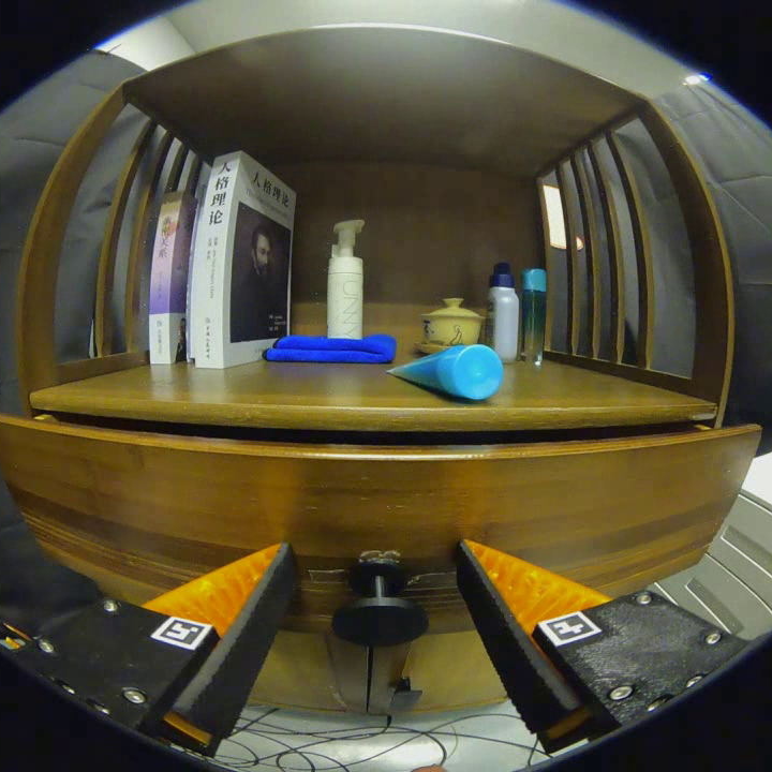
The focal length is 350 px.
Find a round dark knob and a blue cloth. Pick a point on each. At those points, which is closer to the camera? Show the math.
Round dark knob: at (383, 620), depth ≈ 10.6 cm
Blue cloth: at (297, 346), depth ≈ 37.8 cm
Depths: 10.6 < 37.8
Closer to the camera: round dark knob
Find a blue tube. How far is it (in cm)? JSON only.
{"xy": [459, 371], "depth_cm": 18.6}
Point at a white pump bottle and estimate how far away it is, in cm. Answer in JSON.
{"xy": [344, 266], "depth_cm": 39.8}
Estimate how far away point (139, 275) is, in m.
0.309
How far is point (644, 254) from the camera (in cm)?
24.2
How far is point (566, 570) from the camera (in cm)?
14.9
